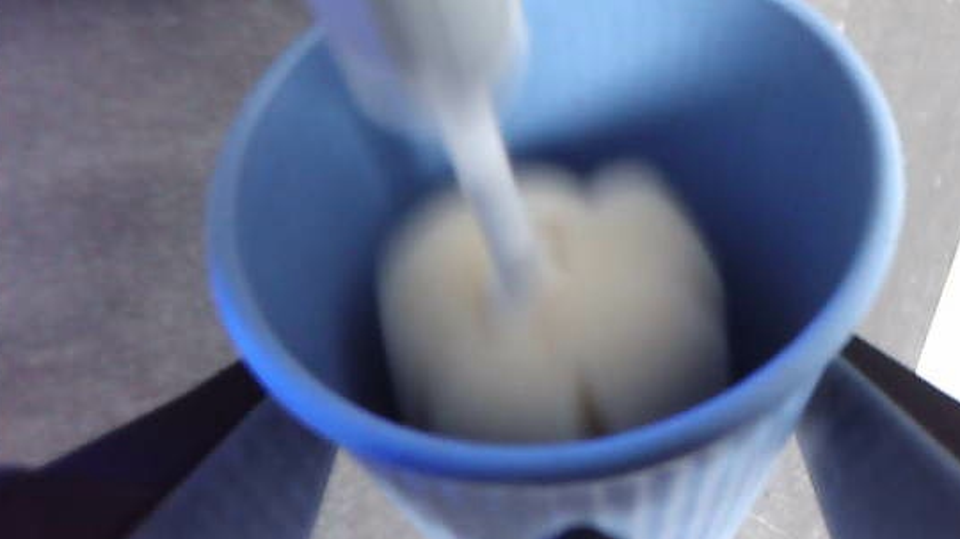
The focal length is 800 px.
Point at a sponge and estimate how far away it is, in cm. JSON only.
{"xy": [559, 301], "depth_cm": 10.7}
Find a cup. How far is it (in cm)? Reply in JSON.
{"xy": [573, 63], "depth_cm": 12.4}
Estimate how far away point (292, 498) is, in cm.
5.6
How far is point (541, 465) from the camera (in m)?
0.065
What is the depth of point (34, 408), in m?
0.159
